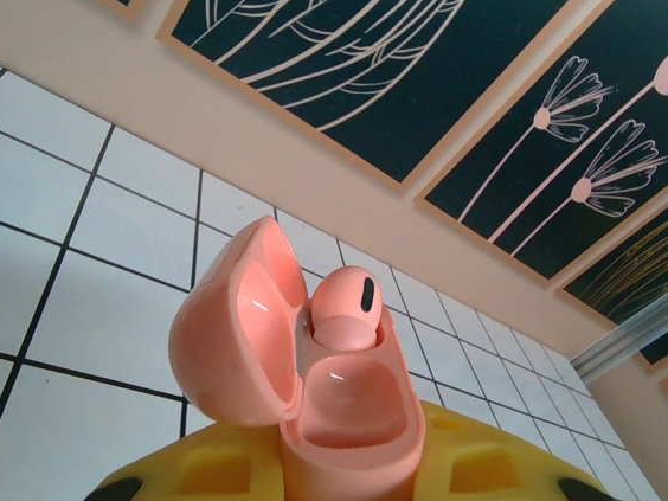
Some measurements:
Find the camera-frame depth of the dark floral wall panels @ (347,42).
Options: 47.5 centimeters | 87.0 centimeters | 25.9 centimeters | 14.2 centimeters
47.5 centimeters
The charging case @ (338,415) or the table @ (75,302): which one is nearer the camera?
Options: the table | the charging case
the charging case
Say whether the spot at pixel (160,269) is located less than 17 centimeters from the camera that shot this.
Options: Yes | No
No
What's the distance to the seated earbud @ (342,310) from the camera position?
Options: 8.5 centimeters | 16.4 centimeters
8.5 centimeters
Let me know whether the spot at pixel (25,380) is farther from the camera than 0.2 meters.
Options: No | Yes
Yes
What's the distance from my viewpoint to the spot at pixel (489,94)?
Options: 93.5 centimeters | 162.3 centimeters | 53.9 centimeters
53.9 centimeters
